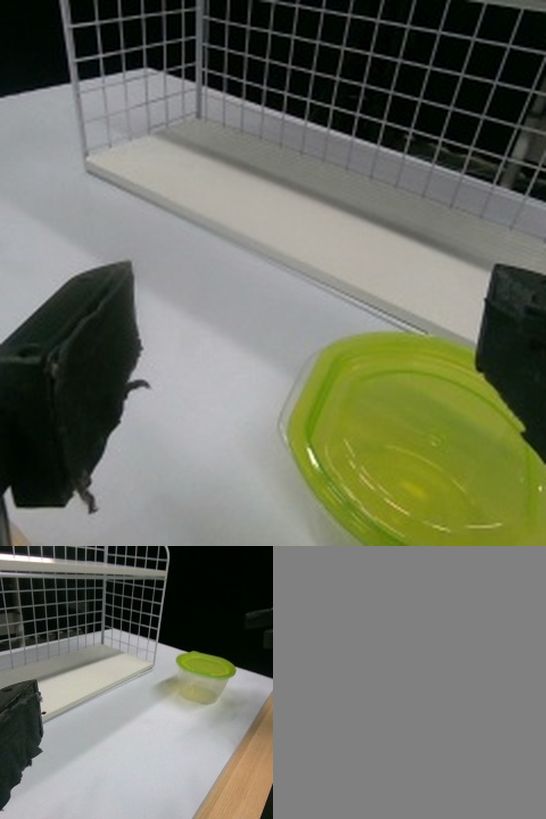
Quick one: point (55, 283) or point (365, 465), which is farther out from the camera?
Options: point (55, 283) | point (365, 465)
point (55, 283)
Which is closer to the camera if you compare point (508, 237) and point (337, 351)?
Options: point (508, 237) | point (337, 351)
point (337, 351)
Need depth of point (469, 385) from the camera.
Options: 199 mm | 96 mm
199 mm
In this picture, how far from the camera is point (182, 396)?
Options: 156 mm | 259 mm
259 mm
Tell me the distance between point (469, 385) and point (55, 283).
Options: 255 mm | 462 mm
255 mm
How far is point (235, 521) from point (182, 396)?
Options: 71 mm | 122 mm
71 mm
Point (235, 521) closer than 100 mm to the lens?
Options: No | Yes
No
